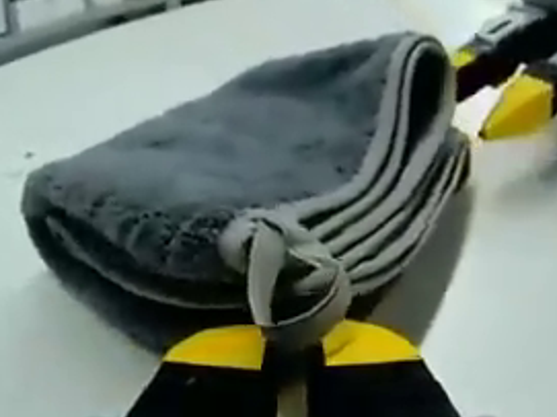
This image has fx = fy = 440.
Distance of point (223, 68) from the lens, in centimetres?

about 50.7 centimetres

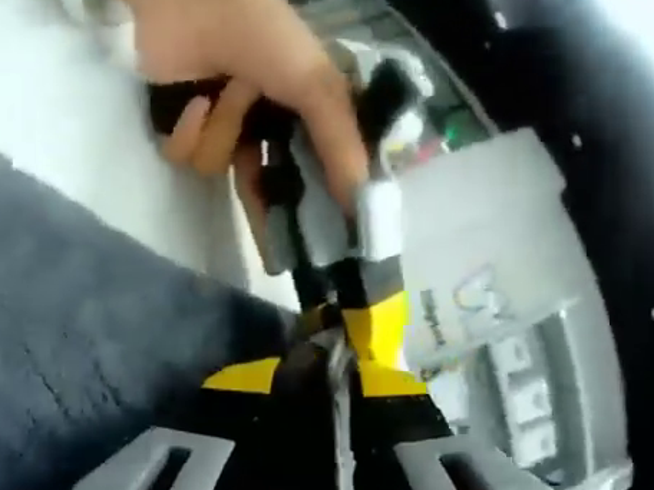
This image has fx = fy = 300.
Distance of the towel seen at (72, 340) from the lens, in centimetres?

about 6.5 centimetres

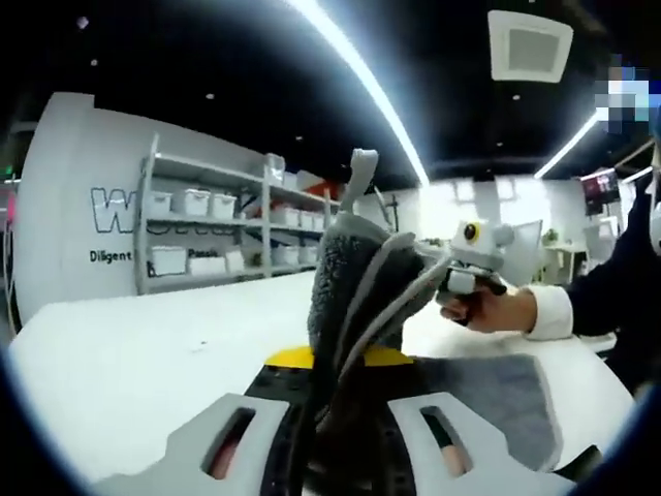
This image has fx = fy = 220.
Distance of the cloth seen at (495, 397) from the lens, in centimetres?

about 13.0 centimetres

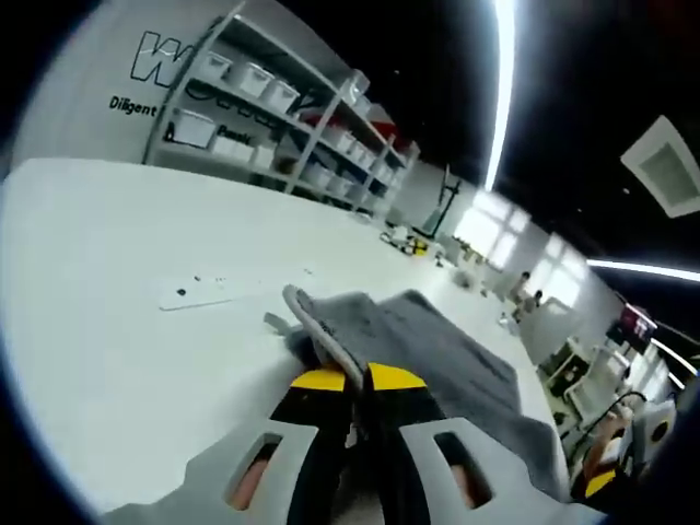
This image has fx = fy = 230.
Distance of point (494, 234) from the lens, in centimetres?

about 480.8 centimetres

